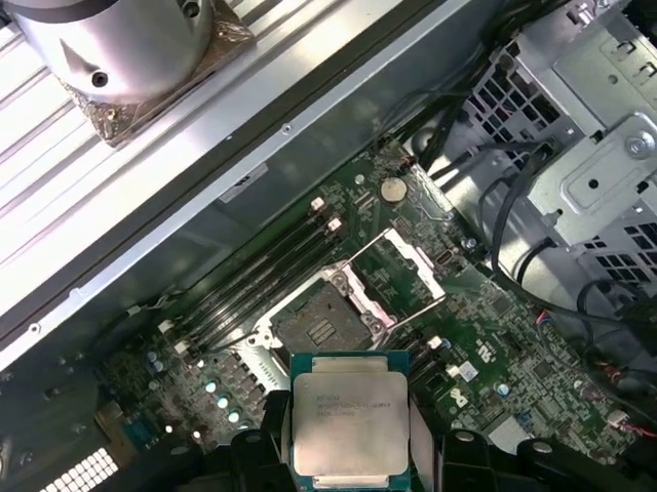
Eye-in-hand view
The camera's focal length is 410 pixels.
**Quick one: the spot at (x=495, y=442) or the spot at (x=329, y=90), which is farther out from the camera?**
The spot at (x=495, y=442)

**Find the distance between the spot at (x=56, y=439) and the camera.**
0.231 m

**For this image, determine the depth of the spot at (x=159, y=264).**
0.238 m

**Find the distance between the spot at (x=543, y=39) and the camera.**
0.248 m

**I need to know if the spot at (x=366, y=275) is closer than 0.5 m to the camera.**
Yep

**Could you work out the distance between the spot at (x=329, y=90) and the spot at (x=543, y=39)?**
0.162 m

